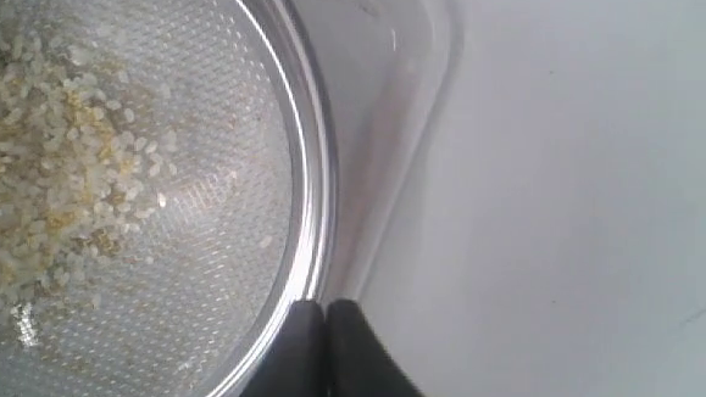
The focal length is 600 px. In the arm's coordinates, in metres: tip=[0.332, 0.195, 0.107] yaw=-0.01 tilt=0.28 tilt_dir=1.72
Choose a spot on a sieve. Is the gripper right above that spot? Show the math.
Sieve: at (218, 273)
Going straight down, the gripper lands at: (319, 282)
Error right in the picture ~ -0.036 m
Error up in the picture ~ 0.001 m
Picture right, in the arm's axes = (cos(yaw), sin(yaw)) = (cos(-0.01), sin(-0.01)) = (1.000, -0.010)
Picture up, in the arm's axes = (-sin(yaw), cos(yaw)) = (0.010, 1.000)
Move = error right * picture right + error up * picture up = -0.036 * (1.000, -0.010) + 0.001 * (0.010, 1.000) = (-0.036, 0.001) m
New position = tip + move = (0.332, 0.195) + (-0.036, 0.001) = (0.296, 0.196) m
Distance to move = sqrt((-0.036)**2 + 0.001**2) = 0.036 m
Lined up (within 0.02 m)? 0.036 >= 0.02, so no
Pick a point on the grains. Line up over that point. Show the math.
Grains: at (22, 188)
Going straight down, the gripper lands at: (319, 282)
Error right in the picture ~ -0.103 m
Error up in the picture ~ 0.029 m
Picture right, in the arm's axes = (cos(yaw), sin(yaw)) = (cos(-0.01), sin(-0.01)) = (1.000, -0.010)
Picture up, in the arm's axes = (-sin(yaw), cos(yaw)) = (0.010, 1.000)
Move = error right * picture right + error up * picture up = -0.103 * (1.000, -0.010) + 0.029 * (0.010, 1.000) = (-0.103, 0.030) m
New position = tip + move = (0.332, 0.195) + (-0.103, 0.030) = (0.229, 0.225) m
Distance to move = sqrt((-0.103)**2 + 0.030**2) = 0.107 m
Lined up already (within 0.02 m)? 0.107 >= 0.02, so no
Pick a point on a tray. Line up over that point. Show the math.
Tray: at (404, 90)
Going straight down, the gripper lands at: (319, 282)
Error right in the picture ~ 0.029 m
Error up in the picture ~ 0.067 m
Picture right, in the arm's axes = (cos(yaw), sin(yaw)) = (cos(-0.01), sin(-0.01)) = (1.000, -0.010)
Picture up, in the arm's axes = (-sin(yaw), cos(yaw)) = (0.010, 1.000)
Move = error right * picture right + error up * picture up = 0.029 * (1.000, -0.010) + 0.067 * (0.010, 1.000) = (0.030, 0.067) m
New position = tip + move = (0.332, 0.195) + (0.030, 0.067) = (0.362, 0.262) m
Distance to move = sqrt(0.030**2 + 0.067**2) = 0.073 m
Lined up already (within 0.02 m)? 0.073 >= 0.02, so no
